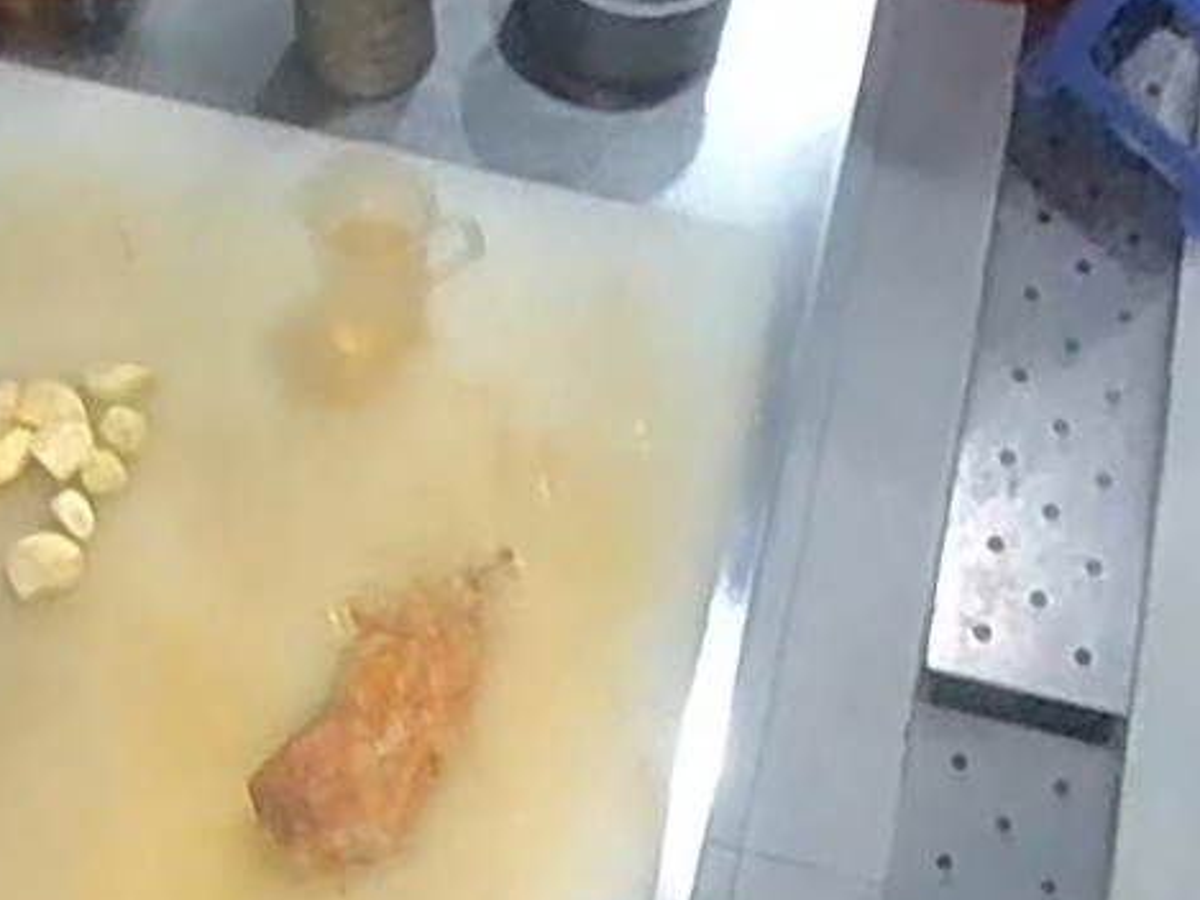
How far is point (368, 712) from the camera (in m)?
0.63
